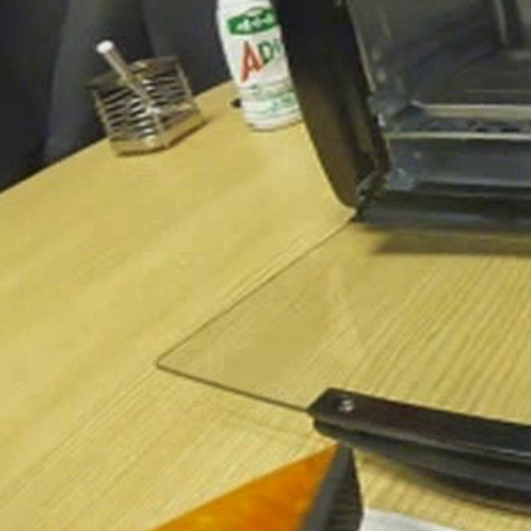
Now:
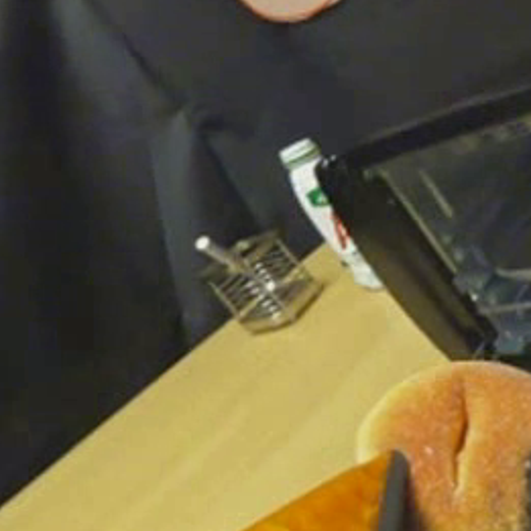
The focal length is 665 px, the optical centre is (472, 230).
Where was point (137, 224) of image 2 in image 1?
[36, 36]
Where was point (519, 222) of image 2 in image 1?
[445, 69]
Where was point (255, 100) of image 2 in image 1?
out of view
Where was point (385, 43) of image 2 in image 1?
out of view
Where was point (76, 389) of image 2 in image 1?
out of view
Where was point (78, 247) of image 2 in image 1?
out of view
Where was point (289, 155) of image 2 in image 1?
out of view
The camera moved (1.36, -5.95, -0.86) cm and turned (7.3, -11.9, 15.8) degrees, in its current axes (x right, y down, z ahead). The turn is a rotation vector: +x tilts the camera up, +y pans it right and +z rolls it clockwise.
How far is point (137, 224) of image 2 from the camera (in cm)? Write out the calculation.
In image 1: (36, 36)
Lens distortion: too large to triangulate
Depth ≈ 117.1 cm
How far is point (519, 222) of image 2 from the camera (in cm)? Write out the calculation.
In image 1: (445, 69)
Lens distortion: too large to triangulate
Depth ≈ 44.0 cm
